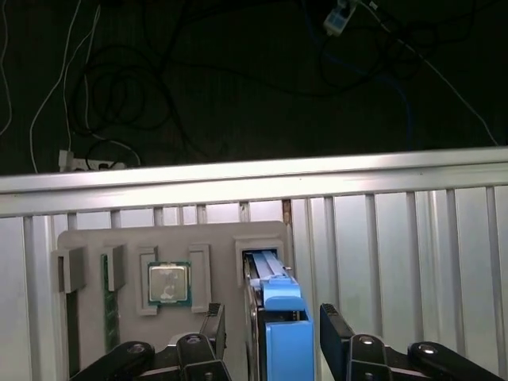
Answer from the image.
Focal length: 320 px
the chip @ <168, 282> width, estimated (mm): 35
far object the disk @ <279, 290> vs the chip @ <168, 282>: chip
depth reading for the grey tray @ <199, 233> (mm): 283
